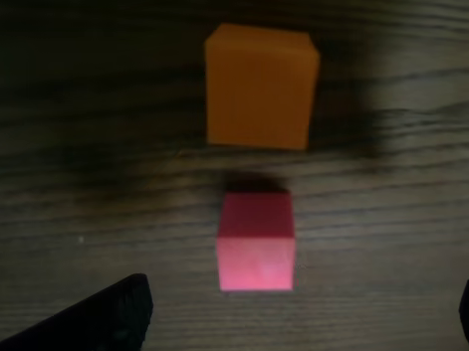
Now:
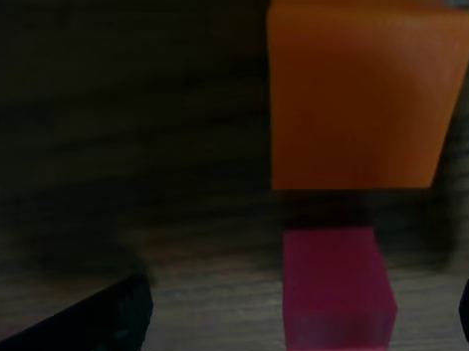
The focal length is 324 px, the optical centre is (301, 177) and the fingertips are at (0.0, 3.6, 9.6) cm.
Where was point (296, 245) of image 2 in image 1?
[232, 201]
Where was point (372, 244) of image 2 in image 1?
[287, 203]
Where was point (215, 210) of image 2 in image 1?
[174, 173]
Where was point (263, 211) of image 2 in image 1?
[209, 176]
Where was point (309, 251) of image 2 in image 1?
[241, 205]
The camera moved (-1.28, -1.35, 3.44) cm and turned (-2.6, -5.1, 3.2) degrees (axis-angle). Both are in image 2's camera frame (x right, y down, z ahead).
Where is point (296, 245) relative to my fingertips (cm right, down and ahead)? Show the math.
Same point in image 1: (232, 201)
Lens distortion: small
With the camera's turn undone = (232, 201) rotated by (2.6, 5.1, -3.2) degrees = (263, 189)
Parallax in y = 189 - 245 = -56 px
Pixels from centre = 189 - 177 = 12 px
Depth = (focal length * move down - pixels from centre * move ahead) / parallax = (324 * (-1.35) - 12 * 3.44) / (-56) = (-437.4 - 41.28) / (-56) = -478.68 / (-56) = 8.5 cm
Right of the camera = (x - centre x) * depth / focal length = (296 - 301) * 8.5 / 324 = -0.1 cm
Down from the camera = (y - centre y) * depth / focal length = (245 - 177) * 8.5 / 324 = 1.8 cm
From the fingertips = (right, down, depth) - fingertips = (-0.1, 1.8, 8.5) - (0.0, 3.6, 9.6) = (-0.1, -1.8, -1.1) cm
Is that point where the fingertips would close? no
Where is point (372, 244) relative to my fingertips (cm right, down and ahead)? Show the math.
Same point in image 1: (287, 203)
Lens distortion: small
With the camera's turn undone = (287, 203) rotated by (2.6, 5.1, -3.2) degrees = (317, 188)
Parallax in y = 188 - 244 = -56 px
Pixels from centre = 188 - 177 = 11 px
Depth = (focal length * move down - pixels from centre * move ahead) / parallax = (324 * (-1.35) - 11 * 3.44) / (-56) = (-437.4 - 37.84) / (-56) = -475.24 / (-56) = 8.5 cm
Right of the camera = (x - centre x) * depth / focal length = (372 - 301) * 8.5 / 324 = 1.9 cm
Down from the camera = (y - centre y) * depth / focal length = (244 - 177) * 8.5 / 324 = 1.8 cm
From the fingertips = (right, down, depth) - fingertips = (1.9, 1.8, 8.5) - (0.0, 3.6, 9.6) = (1.9, -1.8, -1.1) cm
Is that point where the fingertips would close? no
